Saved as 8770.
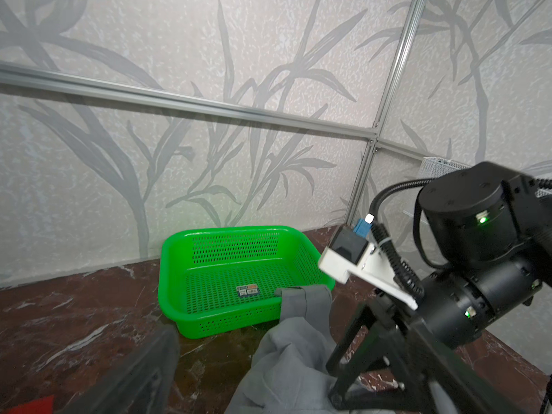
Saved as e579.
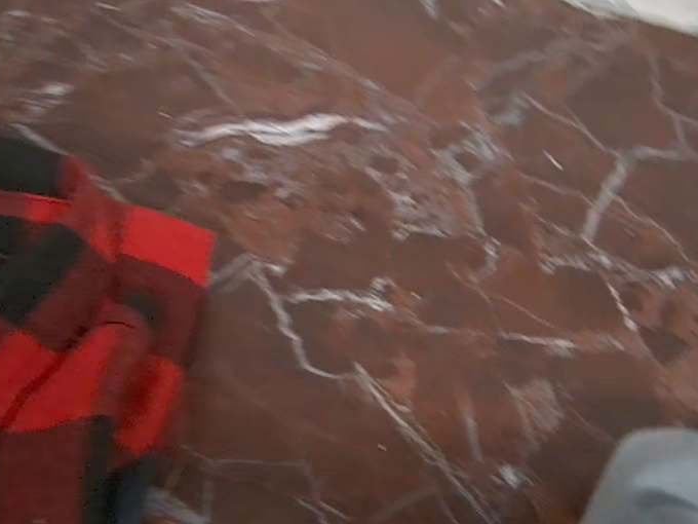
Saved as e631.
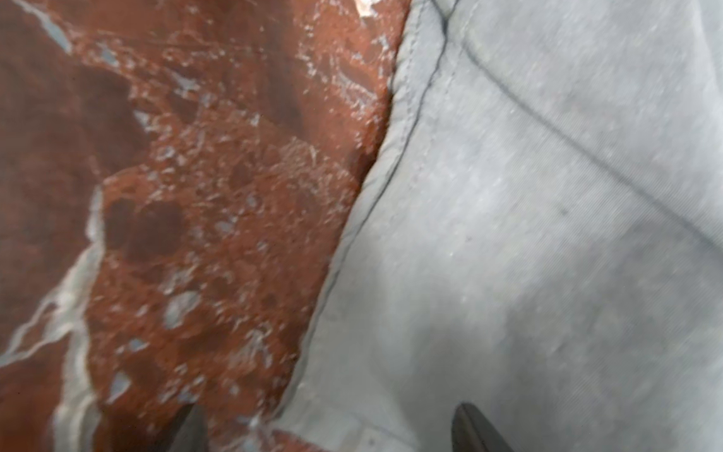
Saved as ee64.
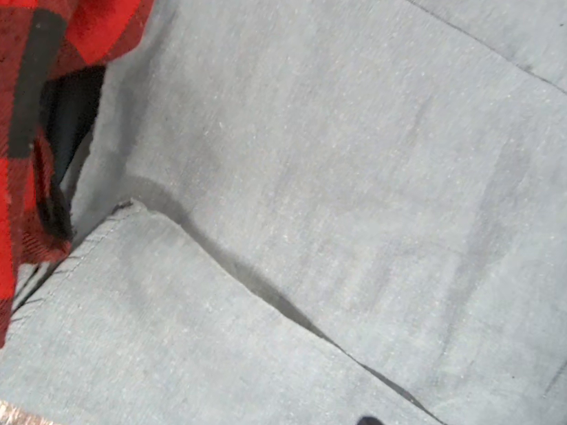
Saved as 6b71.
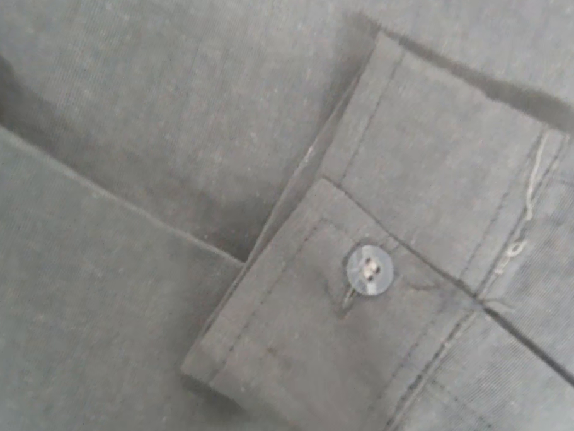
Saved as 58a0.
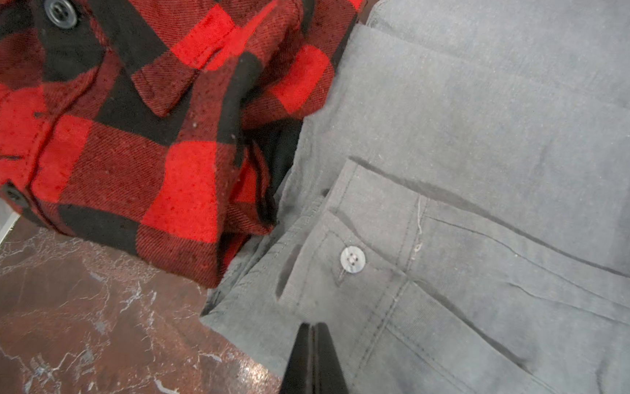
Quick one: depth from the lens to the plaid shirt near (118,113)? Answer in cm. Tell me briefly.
Close to 11.7 cm.
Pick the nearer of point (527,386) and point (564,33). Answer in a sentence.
Point (527,386) is nearer.
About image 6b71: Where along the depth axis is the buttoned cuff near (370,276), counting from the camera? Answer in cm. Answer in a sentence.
That's 11.0 cm.
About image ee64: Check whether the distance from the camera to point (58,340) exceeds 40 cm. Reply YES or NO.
NO
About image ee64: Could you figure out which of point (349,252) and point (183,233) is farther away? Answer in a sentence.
Point (349,252) is the farther one.
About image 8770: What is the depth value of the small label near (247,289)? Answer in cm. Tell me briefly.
About 60.3 cm from the camera.
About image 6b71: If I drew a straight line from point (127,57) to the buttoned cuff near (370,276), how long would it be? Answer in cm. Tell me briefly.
About 7.8 cm apart.
